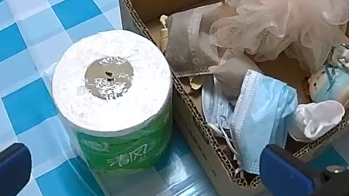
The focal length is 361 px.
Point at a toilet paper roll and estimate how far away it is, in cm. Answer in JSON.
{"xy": [113, 95], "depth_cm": 27.8}
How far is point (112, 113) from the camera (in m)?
0.269
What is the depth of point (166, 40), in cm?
41.3
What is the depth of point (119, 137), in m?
0.268
